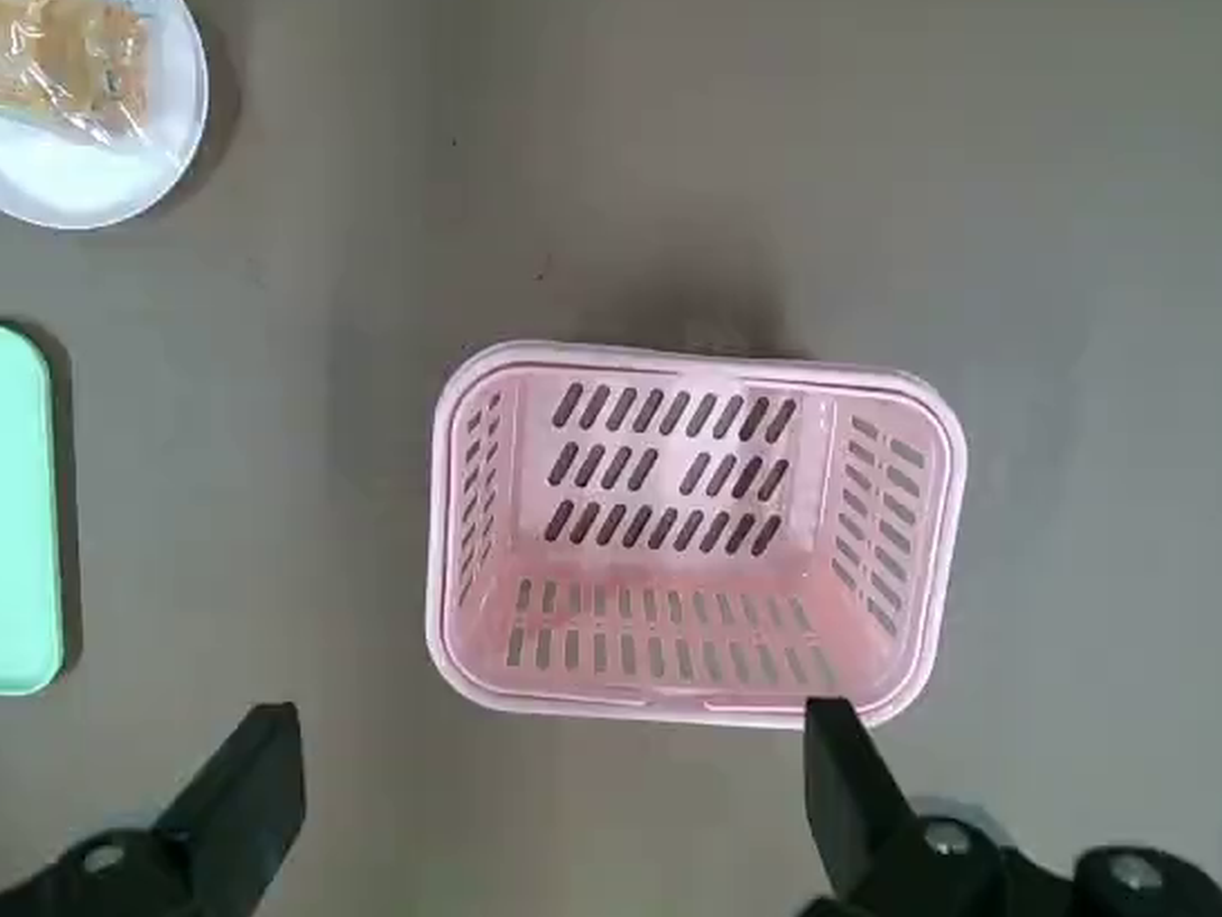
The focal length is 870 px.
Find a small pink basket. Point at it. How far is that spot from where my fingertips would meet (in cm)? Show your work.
Where the fingertips would meet: pixel (560, 704), depth ≈ 15.6 cm
Small pink basket: pixel (678, 536), depth ≈ 61.4 cm
Forward = object depth - fingertip depth = 61.4 - 15.6 = 45.8 cm
Right of the fingertips ≈ 5.8 cm
Down from the fingertips ≈ 4.2 cm
Straight-line distance = √(forward² + right² + down²) = √(45.8² + 5.8² + 4.2²) = 46.4 cm
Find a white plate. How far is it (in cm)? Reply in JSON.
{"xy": [39, 178], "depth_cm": 55.9}
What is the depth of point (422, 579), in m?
0.616
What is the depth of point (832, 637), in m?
0.542
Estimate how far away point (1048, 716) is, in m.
0.640
